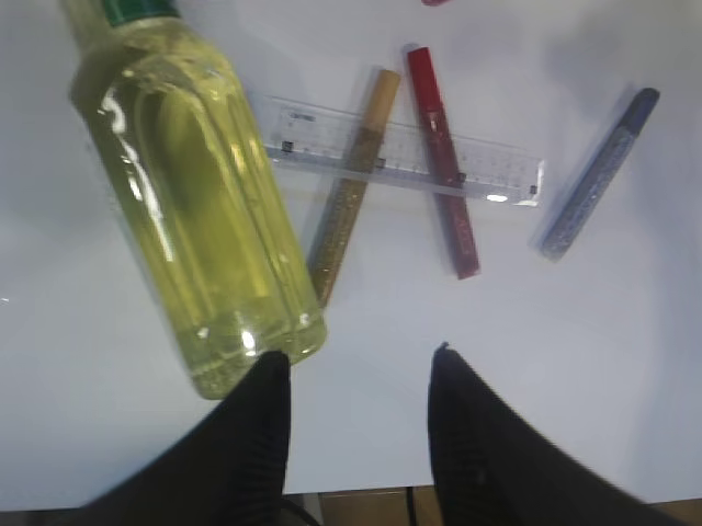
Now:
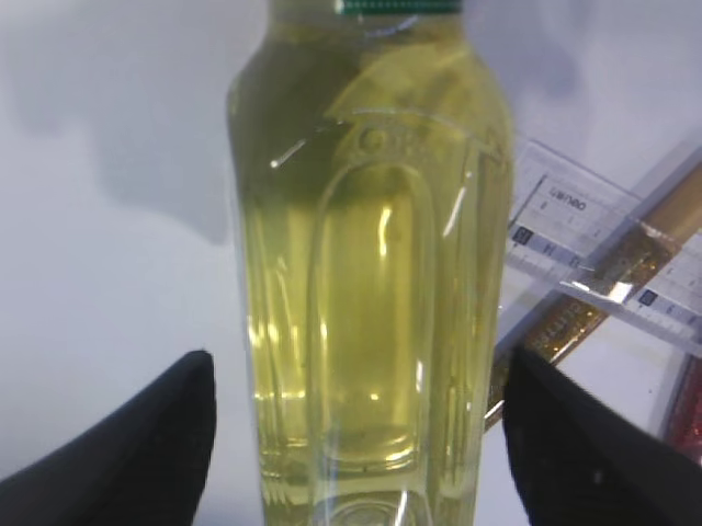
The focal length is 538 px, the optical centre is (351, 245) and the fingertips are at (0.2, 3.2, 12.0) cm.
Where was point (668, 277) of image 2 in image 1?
[387, 147]
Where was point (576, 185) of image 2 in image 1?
[304, 109]
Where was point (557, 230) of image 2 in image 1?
[305, 137]
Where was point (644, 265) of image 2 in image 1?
[368, 143]
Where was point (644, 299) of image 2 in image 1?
[380, 165]
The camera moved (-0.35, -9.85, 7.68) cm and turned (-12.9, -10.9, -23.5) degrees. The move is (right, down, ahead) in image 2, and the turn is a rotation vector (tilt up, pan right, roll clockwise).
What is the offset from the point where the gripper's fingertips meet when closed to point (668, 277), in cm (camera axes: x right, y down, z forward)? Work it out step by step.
Same point in image 1: (387, 147)
Lens distortion: small
With the camera's turn undone = (387, 147) rotated by (12.9, 10.9, 23.5) degrees = (563, 59)
Parallax in y = 59 − 277 = -218 px
Pixels from centre = 59 − 245 = -186 px
Depth = (focal length × move down − pixels from centre × move ahead) ÷ parallax = (538 × (-9.85) − (-186) × 7.68) ÷ (-218) = (-5299.3 − (-1428.48)) ÷ (-218) = -3870.82 ÷ (-218) = 17.8 cm
Right of the camera = (x − centre x) × depth ÷ focal length = (668 − 351) × 17.8 ÷ 538 = 10.5 cm
Down from the camera = (y − centre y) × depth ÷ focal length = (277 − 245) × 17.8 ÷ 538 = 1.1 cm
From the fingertips = (right, down, depth) − fingertips = (10.5, 1.1, 17.8) − (0.2, 3.2, 12.0) = (10.3, -2.1, 5.8) cm
Between the fingers? no
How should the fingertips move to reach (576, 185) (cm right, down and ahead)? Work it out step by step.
Same point in image 1: (304, 109)
Lens distortion: small
With the camera's turn undone = (304, 109) rotated by (12.9, 10.9, 23.5) degrees = (495, -16)
Parallax in y = -16 − 185 = -201 px
Pixels from centre = -16 − 245 = -261 px
Depth = (focal length × move down − pixels from centre × move ahead) ÷ parallax = (538 × (-9.85) − (-261) × 7.68) ÷ (-201) = (-5299.3 − (-2004.48)) ÷ (-201) = -3294.82 ÷ (-201) = 16.4 cm
Right of the camera = (x − centre x) × depth ÷ focal length = (576 − 351) × 16.4 ÷ 538 = 6.9 cm
Down from the camera = (y − centre y) × depth ÷ focal length = (185 − 245) × 16.4 ÷ 538 = -1.8 cm
From the fingertips = (right, down, depth) − fingertips = (6.9, -1.8, 16.4) − (0.2, 3.2, 12.0) = (6.7, -5.0, 4.4) cm
Between the fingers? no
